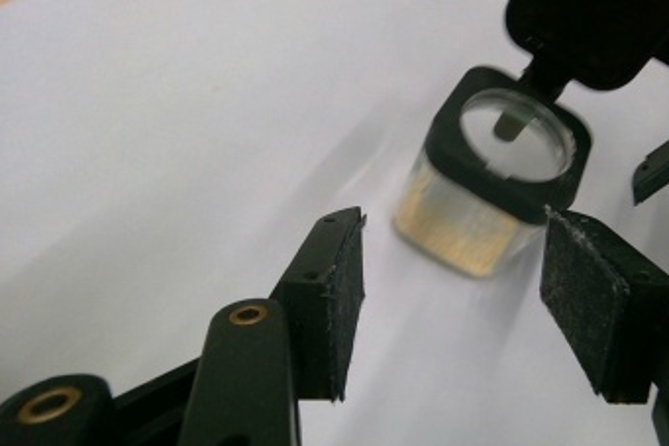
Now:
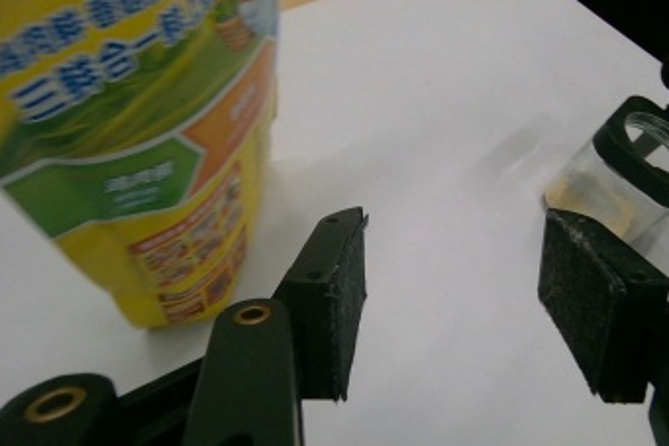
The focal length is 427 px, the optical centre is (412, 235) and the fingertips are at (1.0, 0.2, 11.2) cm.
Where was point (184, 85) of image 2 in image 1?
out of view
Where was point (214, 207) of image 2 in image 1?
out of view
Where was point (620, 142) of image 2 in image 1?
[456, 150]
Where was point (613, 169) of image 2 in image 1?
[458, 186]
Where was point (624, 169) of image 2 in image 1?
[471, 185]
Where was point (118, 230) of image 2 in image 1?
out of view
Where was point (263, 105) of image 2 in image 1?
out of view
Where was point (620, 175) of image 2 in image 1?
[469, 192]
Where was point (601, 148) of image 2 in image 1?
[436, 160]
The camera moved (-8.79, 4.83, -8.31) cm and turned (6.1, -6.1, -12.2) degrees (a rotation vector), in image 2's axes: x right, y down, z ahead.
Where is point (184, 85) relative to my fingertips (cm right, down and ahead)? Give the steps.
Same point in image 1: out of view, so can't triangulate
Estimated depth ≈ 11.4 cm
Right of the camera = (x - centre x) · depth / focal length = (184 - 412) · 11.4 / 427 = -6.1 cm
Down from the camera = (y - centre y) · depth / focal length = (85 - 235) · 11.4 / 427 = -4.0 cm
From the fingertips = (right, down, depth) - fingertips = (-6.1, -4.0, 11.4) - (1.0, 0.2, 11.2) = (-7.1, -4.2, 0.2) cm
Between the fingers? no
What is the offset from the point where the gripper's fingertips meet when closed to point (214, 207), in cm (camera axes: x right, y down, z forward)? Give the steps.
Same point in image 1: out of view, so can't triangulate
Estimated depth ≈ 16.0 cm
Right of the camera = (x - centre x) · depth / focal length = (214 - 412) · 16.0 / 427 = -7.4 cm
Down from the camera = (y - centre y) · depth / focal length = (207 - 235) · 16.0 / 427 = -1.0 cm
From the fingertips = (right, down, depth) - fingertips = (-7.4, -1.0, 16.0) - (1.0, 0.2, 11.2) = (-8.4, -1.2, 4.8) cm
Between the fingers? no
